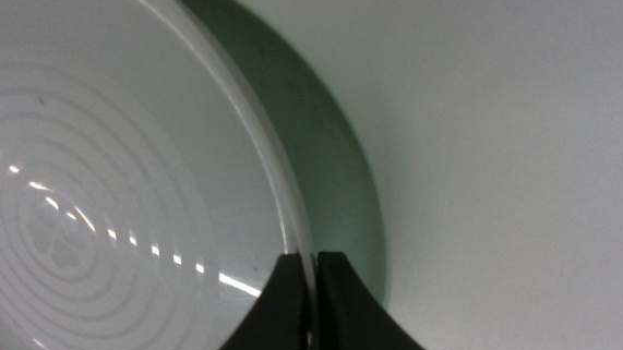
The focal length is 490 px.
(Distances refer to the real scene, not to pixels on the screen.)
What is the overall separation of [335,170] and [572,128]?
71 millimetres

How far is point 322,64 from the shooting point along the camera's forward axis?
0.507ft

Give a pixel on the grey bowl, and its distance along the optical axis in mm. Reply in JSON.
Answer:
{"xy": [90, 166], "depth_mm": 171}

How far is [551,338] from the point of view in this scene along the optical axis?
16.6 centimetres

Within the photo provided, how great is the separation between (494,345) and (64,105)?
0.549ft

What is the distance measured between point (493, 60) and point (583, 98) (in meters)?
0.027

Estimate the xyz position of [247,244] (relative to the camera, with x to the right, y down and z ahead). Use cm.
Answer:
(-2.2, 2.4, 16.6)

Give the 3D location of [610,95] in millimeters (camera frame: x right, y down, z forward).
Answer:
(85, -23, 145)

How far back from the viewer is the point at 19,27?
0.519 ft

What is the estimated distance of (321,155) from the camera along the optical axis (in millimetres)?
163

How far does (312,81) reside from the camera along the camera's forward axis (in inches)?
6.17

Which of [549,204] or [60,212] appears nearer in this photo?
[549,204]

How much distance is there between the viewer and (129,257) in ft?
0.588

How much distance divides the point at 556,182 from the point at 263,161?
90mm

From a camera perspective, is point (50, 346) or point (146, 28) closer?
point (146, 28)

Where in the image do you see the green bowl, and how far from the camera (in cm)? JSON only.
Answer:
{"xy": [324, 155], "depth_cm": 16.2}

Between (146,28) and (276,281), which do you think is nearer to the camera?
(276,281)

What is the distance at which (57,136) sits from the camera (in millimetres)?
171

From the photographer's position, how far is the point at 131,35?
6.02 inches
